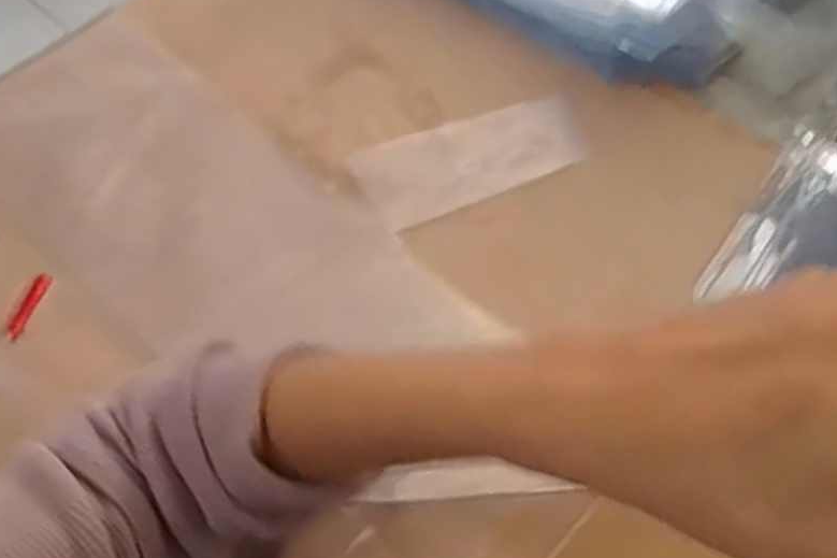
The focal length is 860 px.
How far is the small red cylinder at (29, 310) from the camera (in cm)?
47.6
